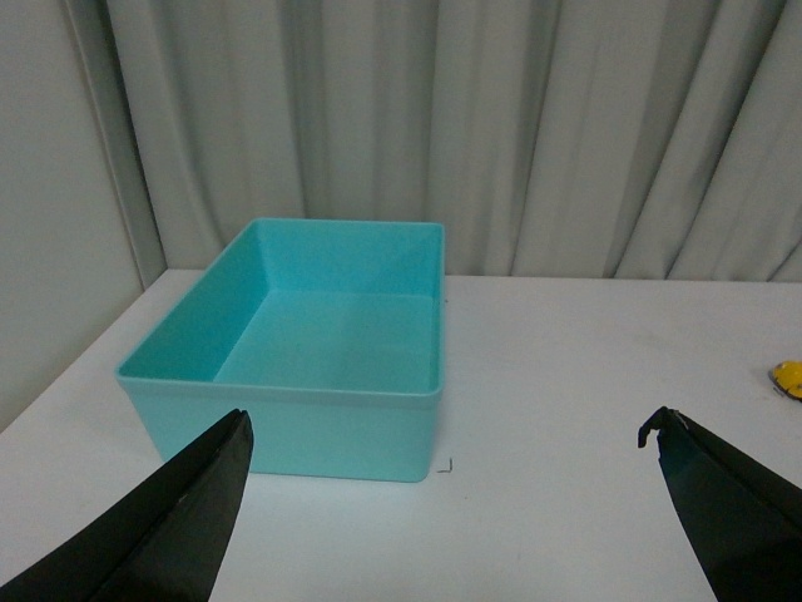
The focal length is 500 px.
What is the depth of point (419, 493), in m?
0.394
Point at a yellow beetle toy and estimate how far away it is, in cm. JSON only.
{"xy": [788, 378], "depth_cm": 50.4}
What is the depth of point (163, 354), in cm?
40.3
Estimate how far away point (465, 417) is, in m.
0.466
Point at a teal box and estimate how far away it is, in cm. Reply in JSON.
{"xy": [315, 340], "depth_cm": 57.4}
